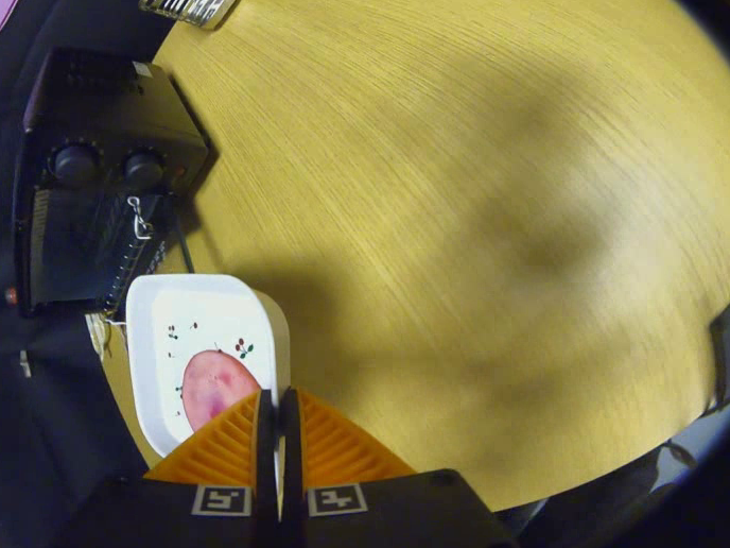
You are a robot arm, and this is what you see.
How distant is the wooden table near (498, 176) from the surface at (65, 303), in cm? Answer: Close to 55.3 centimetres.
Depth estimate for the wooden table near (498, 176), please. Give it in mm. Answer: The camera is 193 millimetres from the wooden table near (498, 176).
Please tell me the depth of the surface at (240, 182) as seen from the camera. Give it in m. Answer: Maybe 0.294 metres.
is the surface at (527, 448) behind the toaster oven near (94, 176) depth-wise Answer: No
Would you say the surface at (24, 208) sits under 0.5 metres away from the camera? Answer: Yes
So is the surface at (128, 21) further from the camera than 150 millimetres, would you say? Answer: Yes
